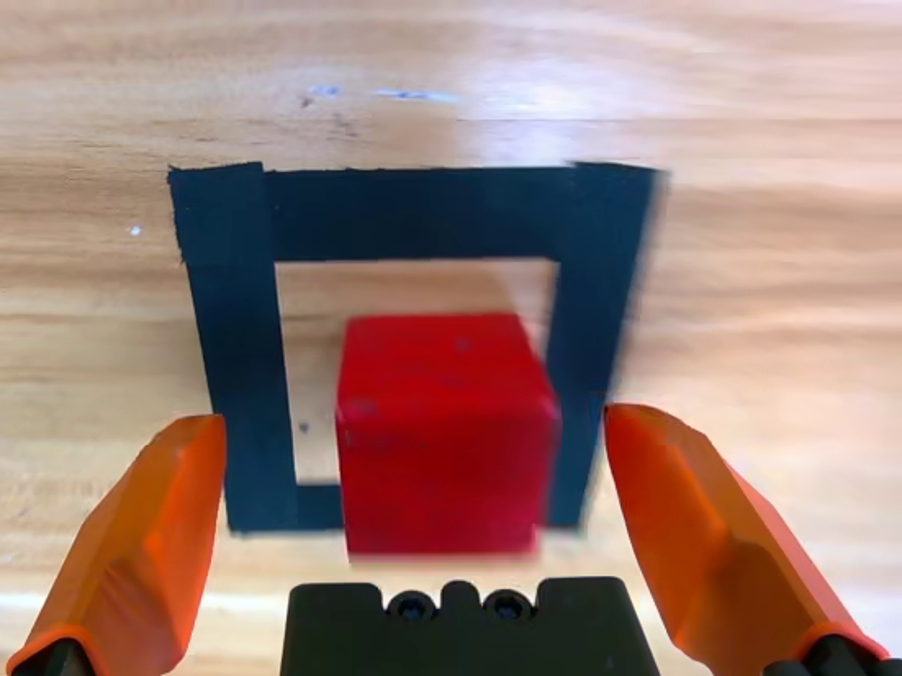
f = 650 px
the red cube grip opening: 3.9 centimeters
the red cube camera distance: 11.2 centimeters
